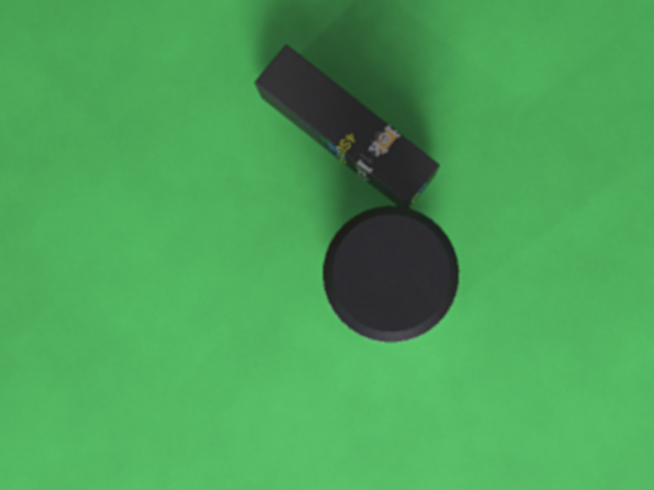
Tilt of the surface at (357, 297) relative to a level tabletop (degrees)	0°
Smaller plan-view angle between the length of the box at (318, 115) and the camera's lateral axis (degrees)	39°
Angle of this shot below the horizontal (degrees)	84°
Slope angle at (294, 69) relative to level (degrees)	0°
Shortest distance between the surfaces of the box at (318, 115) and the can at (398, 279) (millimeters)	15 mm
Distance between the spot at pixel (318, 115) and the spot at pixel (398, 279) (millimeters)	138 mm
